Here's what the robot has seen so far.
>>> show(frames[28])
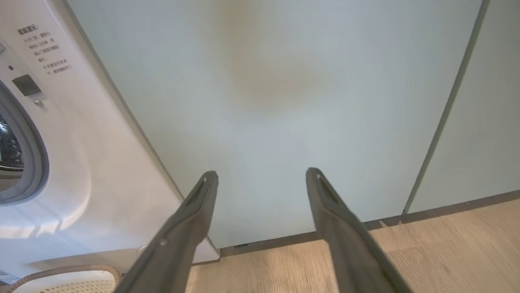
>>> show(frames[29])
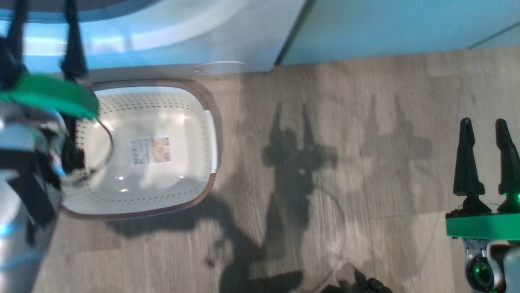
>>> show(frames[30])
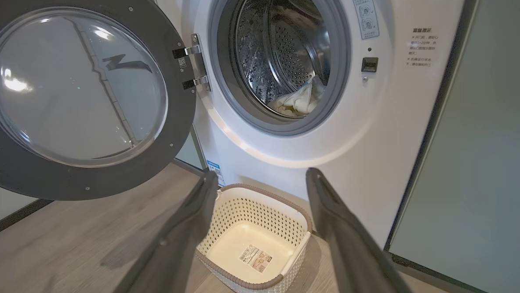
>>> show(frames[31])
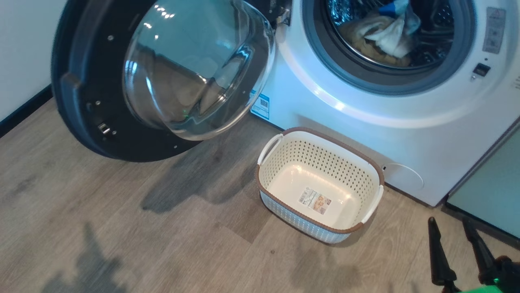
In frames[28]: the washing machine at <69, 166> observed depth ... 30.9cm
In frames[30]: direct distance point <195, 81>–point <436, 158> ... 51.5cm
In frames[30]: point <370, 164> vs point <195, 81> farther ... point <195, 81>
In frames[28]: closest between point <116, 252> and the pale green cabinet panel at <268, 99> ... the pale green cabinet panel at <268, 99>
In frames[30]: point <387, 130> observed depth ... 33.6cm
